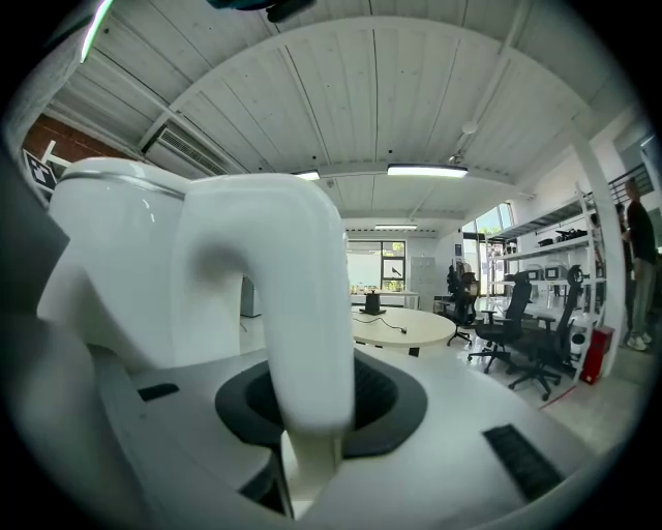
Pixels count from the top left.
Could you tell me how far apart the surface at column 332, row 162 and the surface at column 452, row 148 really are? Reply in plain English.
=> The actual distance between the surface at column 332, row 162 and the surface at column 452, row 148 is close to 1.70 m.
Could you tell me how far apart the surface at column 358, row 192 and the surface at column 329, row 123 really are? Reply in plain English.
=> The actual distance between the surface at column 358, row 192 and the surface at column 329, row 123 is close to 1.57 m.
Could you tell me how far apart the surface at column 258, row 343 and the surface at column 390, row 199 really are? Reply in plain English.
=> The actual distance between the surface at column 258, row 343 and the surface at column 390, row 199 is close to 3.55 m.
